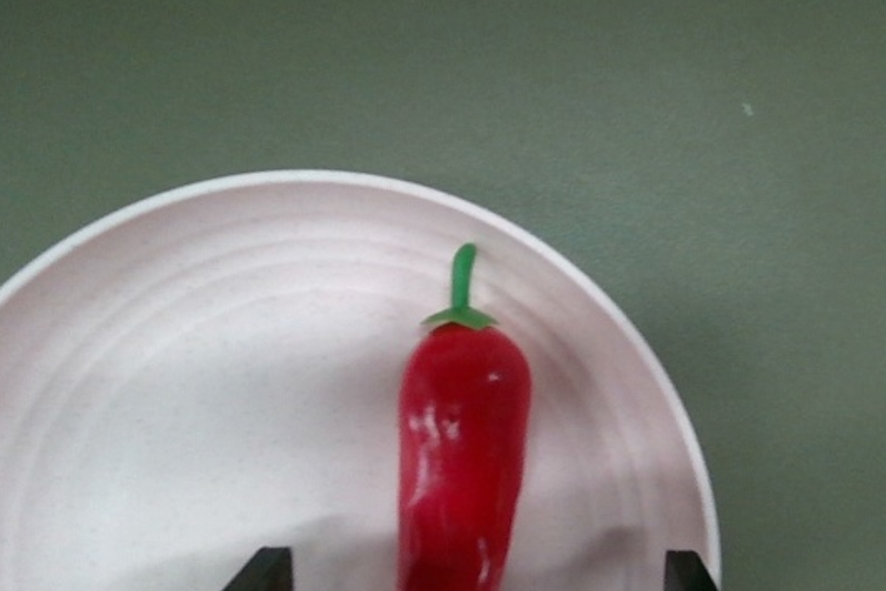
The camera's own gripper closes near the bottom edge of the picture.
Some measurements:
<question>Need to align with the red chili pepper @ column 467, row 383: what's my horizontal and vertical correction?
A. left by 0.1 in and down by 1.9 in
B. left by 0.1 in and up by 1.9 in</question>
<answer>B.</answer>
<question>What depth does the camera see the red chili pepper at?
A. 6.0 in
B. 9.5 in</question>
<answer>A.</answer>
